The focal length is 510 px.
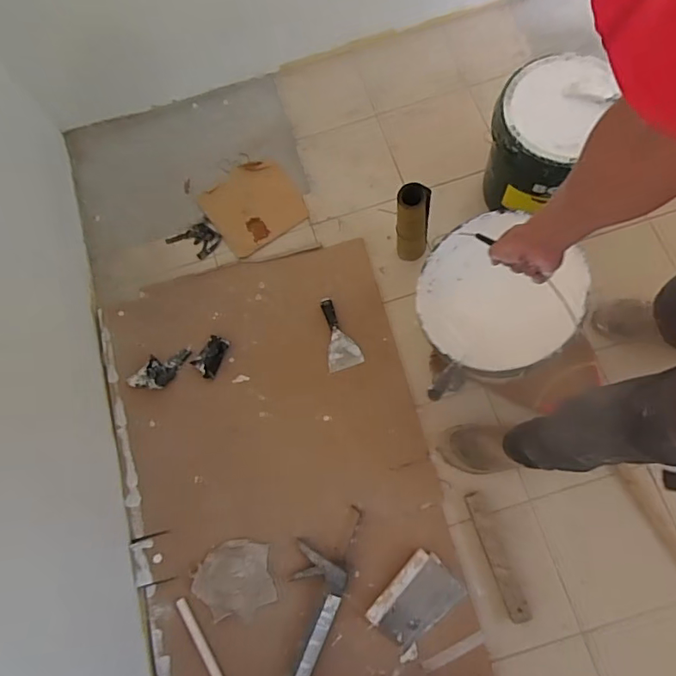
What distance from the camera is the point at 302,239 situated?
1.564 meters

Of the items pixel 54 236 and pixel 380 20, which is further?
pixel 380 20

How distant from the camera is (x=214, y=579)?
1301mm

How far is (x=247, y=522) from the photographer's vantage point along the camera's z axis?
133.7 centimetres

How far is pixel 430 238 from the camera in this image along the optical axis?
1.583m

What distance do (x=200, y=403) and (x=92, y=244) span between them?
2.179 ft

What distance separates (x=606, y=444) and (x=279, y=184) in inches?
48.39

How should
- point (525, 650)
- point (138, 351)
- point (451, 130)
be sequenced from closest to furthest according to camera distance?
point (525, 650) → point (138, 351) → point (451, 130)

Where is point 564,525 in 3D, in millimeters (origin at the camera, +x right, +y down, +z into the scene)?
(582, 483, 1307)

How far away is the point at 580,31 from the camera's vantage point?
1.723 meters

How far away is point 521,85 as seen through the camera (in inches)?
47.70

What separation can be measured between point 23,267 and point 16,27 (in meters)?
0.639

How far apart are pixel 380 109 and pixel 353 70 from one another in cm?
19.6

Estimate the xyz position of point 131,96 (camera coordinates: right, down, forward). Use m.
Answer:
(-0.697, -0.813, 1.717)

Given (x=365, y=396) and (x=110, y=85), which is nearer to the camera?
(x=365, y=396)

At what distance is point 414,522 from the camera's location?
130.8cm

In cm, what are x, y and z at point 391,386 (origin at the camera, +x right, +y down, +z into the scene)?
(14.9, 13.5, 141.6)

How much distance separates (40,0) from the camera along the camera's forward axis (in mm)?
1318

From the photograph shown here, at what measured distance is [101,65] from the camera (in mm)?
1559

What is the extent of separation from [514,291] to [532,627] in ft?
2.762

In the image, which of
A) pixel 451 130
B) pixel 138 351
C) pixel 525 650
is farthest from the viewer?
pixel 451 130

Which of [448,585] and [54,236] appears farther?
[54,236]

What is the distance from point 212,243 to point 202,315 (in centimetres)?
25.1
